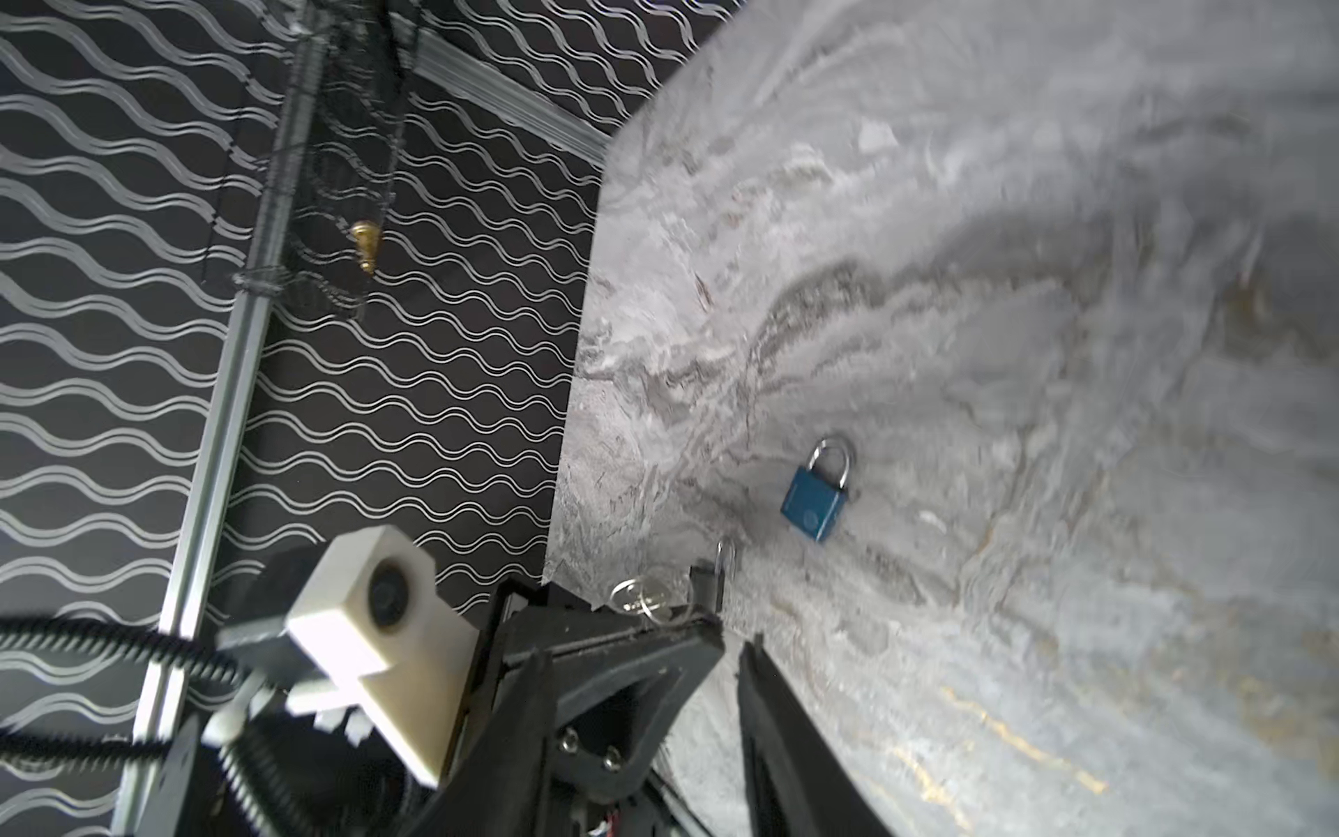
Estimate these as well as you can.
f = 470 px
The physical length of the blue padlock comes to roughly 6 cm.
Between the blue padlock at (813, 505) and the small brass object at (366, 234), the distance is 50 cm.
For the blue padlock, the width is 3 cm.
